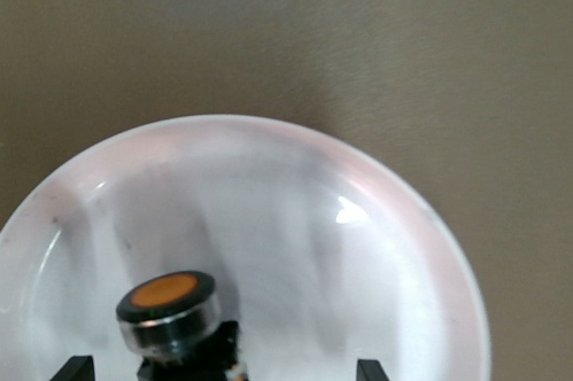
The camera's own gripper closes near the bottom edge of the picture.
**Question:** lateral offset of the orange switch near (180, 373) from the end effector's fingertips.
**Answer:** Left: 1.5 centimeters

